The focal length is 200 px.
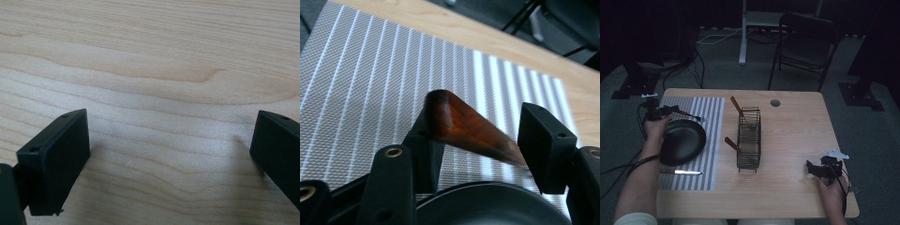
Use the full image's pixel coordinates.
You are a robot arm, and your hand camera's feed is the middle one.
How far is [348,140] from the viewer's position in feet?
0.485

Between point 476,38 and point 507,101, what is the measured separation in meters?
0.095

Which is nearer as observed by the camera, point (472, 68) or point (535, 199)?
point (535, 199)

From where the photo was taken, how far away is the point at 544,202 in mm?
153

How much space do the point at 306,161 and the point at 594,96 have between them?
0.383 m

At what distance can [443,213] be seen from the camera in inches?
5.17

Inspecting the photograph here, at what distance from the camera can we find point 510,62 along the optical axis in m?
0.265

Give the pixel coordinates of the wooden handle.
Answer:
[467,126]

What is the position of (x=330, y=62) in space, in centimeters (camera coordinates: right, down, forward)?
(-9.6, -4.0, 16.9)

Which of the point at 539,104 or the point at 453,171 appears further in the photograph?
the point at 539,104

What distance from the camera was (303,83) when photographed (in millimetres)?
154

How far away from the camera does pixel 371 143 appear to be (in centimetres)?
15.3

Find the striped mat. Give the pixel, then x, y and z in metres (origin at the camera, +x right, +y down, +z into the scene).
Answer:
(359,94), at (-0.071, -0.015, 0.166)

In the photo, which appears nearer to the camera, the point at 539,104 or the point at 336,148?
the point at 336,148

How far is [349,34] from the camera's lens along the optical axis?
0.188 meters

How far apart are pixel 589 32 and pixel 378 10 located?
1.065 m

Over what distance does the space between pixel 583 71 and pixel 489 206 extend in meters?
0.319

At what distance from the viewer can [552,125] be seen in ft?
0.255

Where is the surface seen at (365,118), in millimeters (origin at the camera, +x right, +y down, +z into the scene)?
(-64, 5, 159)
